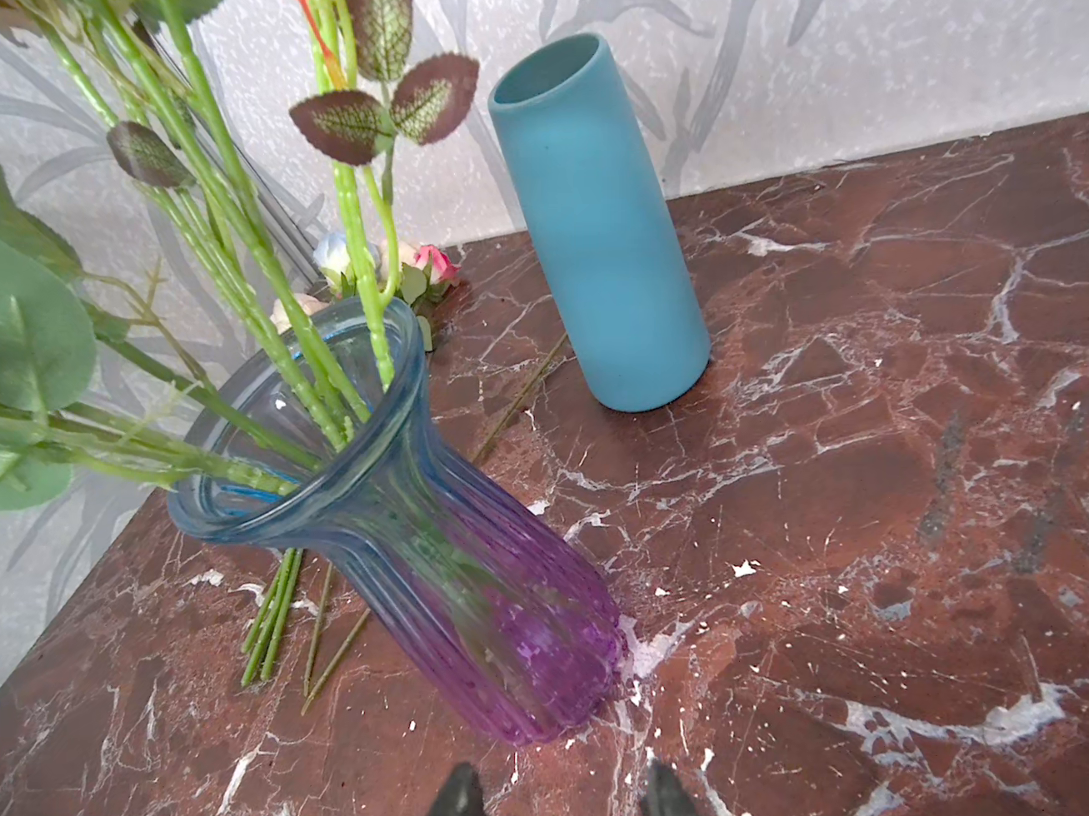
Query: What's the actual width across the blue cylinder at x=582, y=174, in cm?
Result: 8.2 centimeters
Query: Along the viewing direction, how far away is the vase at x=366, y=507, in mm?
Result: 178 millimeters
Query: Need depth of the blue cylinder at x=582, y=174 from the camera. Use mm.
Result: 308 millimeters
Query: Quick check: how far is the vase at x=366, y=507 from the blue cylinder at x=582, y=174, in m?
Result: 0.221 meters
